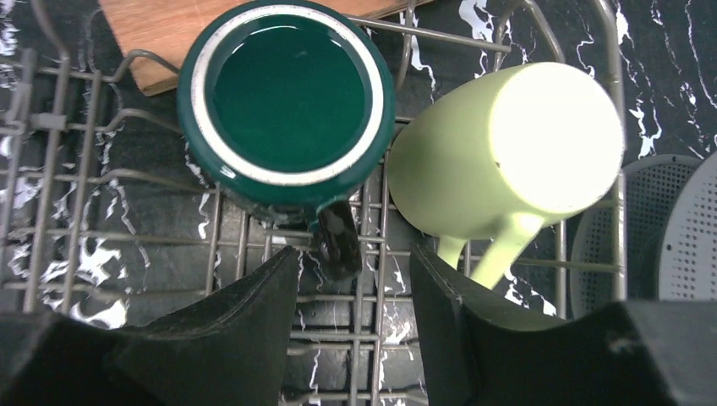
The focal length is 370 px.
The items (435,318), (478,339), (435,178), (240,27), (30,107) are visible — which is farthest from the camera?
(30,107)

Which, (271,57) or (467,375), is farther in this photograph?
(271,57)

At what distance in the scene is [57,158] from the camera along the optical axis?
0.198 m

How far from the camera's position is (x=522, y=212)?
5.60 inches

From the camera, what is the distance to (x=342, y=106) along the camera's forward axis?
139 mm

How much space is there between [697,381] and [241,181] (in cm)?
12.5

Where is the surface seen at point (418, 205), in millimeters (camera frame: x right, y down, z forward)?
(32, -1, 198)

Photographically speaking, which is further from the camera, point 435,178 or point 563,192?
point 435,178

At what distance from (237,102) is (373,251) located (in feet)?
0.415

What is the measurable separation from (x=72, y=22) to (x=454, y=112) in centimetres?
22.0

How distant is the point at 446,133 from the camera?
0.154 m

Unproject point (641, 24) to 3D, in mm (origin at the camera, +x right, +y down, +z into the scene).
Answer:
(228, -148, 293)

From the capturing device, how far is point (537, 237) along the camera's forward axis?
0.257m

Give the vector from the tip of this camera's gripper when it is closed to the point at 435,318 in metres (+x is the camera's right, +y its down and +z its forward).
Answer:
(0.022, 0.011, -0.051)

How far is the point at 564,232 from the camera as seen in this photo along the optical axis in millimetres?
257

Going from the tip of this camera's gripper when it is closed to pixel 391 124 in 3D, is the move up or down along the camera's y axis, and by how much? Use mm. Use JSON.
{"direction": "up", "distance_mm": 52}

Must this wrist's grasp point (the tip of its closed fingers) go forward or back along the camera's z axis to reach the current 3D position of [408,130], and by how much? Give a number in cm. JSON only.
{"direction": "forward", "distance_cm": 4.8}

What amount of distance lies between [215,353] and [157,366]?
0.048ft

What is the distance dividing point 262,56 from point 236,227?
0.358ft

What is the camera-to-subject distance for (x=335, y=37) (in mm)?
139

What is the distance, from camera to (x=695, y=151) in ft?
0.957

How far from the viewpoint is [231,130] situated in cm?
13.0

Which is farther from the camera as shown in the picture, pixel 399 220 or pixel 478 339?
pixel 399 220

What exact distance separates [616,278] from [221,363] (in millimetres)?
165

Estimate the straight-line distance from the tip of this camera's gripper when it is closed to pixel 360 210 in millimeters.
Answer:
82

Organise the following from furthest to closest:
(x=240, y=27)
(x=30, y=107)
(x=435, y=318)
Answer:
(x=30, y=107)
(x=240, y=27)
(x=435, y=318)

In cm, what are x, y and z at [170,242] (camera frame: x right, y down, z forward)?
(-10.7, 2.0, 20.6)
